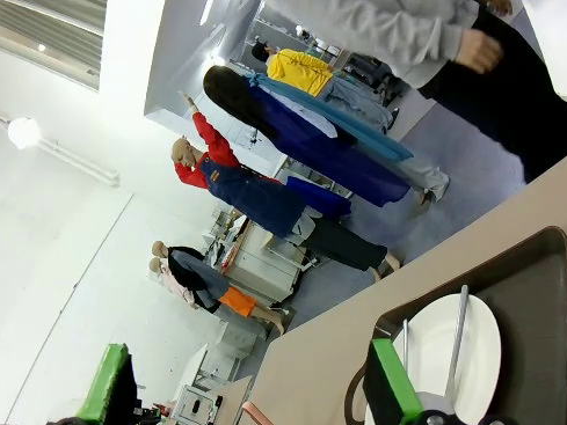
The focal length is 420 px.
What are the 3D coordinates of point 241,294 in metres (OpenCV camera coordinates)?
(-0.445, 0.881, 4.442)

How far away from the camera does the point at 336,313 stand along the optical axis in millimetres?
955

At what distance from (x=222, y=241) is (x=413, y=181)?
2.906 meters

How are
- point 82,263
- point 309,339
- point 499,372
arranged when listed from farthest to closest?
point 82,263
point 309,339
point 499,372

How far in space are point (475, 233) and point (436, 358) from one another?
20.6 centimetres

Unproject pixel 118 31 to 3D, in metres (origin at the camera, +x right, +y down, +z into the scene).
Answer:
(-1.535, -1.746, 3.550)

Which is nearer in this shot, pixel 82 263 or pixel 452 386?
pixel 452 386

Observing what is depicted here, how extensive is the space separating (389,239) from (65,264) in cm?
371.8

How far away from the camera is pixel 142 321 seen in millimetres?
4803

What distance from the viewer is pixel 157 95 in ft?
14.493

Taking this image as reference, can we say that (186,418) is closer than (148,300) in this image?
Yes

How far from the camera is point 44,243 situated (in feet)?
14.605

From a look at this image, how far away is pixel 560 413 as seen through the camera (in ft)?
0.964

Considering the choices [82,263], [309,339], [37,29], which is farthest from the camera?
[82,263]

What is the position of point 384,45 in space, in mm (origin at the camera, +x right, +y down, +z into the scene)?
(218, -358, 840)

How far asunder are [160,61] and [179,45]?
0.358m

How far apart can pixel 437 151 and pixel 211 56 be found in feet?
11.769

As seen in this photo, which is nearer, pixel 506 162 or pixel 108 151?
pixel 506 162

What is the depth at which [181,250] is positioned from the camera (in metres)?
4.404

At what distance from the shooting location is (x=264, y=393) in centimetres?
111.5

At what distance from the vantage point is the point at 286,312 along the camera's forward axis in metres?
4.699

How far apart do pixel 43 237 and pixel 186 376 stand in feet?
7.799

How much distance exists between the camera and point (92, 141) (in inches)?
191.64
